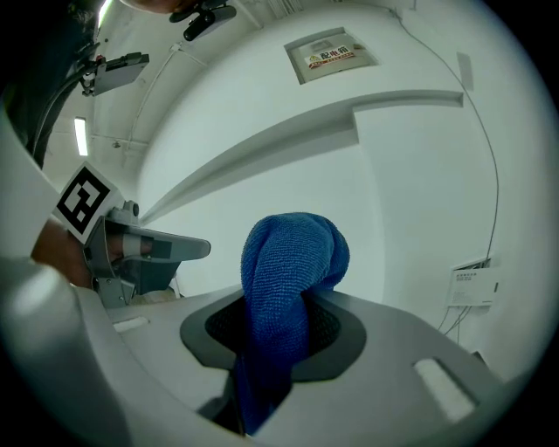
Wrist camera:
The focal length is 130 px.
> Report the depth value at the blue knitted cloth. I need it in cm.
7.8 centimeters
